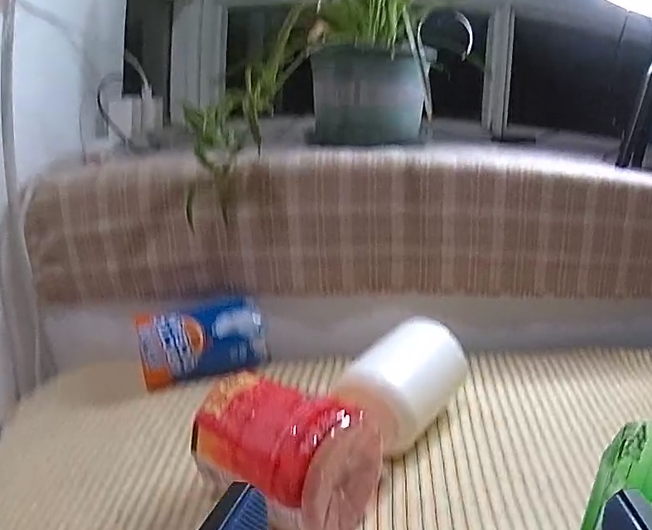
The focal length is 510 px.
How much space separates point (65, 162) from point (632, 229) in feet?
2.091

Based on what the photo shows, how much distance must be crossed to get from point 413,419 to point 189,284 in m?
0.276

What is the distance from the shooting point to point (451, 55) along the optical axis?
1.152 metres

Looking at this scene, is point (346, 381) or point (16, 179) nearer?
point (346, 381)

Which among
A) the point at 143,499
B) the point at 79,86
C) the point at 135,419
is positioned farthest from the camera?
the point at 79,86

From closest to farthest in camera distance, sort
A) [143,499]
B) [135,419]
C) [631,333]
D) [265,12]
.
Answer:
[143,499], [135,419], [631,333], [265,12]

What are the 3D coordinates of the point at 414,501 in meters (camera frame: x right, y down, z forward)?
(0.054, 0.152, 0.301)

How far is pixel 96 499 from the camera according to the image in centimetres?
31.0

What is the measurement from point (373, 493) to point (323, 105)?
422 millimetres

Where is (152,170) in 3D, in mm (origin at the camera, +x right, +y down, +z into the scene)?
(-170, -95, 473)

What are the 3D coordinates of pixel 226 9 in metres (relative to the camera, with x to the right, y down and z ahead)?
(-0.263, -0.619, 1.115)

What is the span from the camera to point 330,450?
0.823ft

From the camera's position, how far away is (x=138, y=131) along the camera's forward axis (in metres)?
0.666

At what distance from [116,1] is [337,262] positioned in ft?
1.842

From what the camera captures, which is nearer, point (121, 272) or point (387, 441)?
point (387, 441)

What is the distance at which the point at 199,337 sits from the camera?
0.448 m

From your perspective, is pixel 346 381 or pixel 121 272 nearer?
pixel 346 381

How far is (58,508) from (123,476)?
5.8 cm

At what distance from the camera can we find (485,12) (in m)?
1.086

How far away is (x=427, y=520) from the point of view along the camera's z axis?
0.928ft

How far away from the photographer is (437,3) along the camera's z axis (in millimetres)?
1076

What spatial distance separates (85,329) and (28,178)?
0.182 m

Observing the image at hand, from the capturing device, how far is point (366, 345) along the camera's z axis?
517mm
